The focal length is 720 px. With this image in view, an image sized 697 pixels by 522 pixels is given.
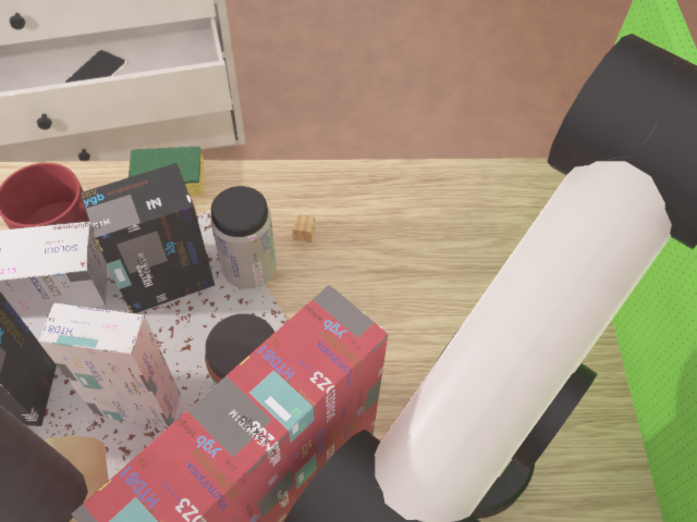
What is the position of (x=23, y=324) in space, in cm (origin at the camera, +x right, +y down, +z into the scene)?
(-31.2, 6.1, 69.3)

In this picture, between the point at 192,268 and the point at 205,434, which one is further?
the point at 192,268

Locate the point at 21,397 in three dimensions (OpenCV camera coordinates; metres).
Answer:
(-0.313, 0.131, 0.691)

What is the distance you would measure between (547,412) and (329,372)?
0.571 ft

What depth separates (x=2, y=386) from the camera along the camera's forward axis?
0.653 meters

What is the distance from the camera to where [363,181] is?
36.45 inches

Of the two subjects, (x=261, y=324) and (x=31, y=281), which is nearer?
(x=261, y=324)

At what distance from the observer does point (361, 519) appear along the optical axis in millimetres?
425

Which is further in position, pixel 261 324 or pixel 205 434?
pixel 261 324

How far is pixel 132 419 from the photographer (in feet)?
2.419

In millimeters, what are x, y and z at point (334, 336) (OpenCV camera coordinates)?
(-9, 48, 460)

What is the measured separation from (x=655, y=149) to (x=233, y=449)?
0.292m

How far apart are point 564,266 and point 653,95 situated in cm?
10.6

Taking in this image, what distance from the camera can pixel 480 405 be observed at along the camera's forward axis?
419 millimetres

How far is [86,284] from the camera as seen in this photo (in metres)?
0.776

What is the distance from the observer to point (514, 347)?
417mm

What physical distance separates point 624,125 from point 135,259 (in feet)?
1.649

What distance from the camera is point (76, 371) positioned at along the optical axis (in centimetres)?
64.4

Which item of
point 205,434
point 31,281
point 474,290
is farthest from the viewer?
point 474,290

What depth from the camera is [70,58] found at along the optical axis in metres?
1.588

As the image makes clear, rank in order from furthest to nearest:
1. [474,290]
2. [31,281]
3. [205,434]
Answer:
[474,290] → [31,281] → [205,434]

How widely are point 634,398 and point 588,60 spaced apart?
1.545 meters

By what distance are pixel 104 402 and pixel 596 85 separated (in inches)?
21.19
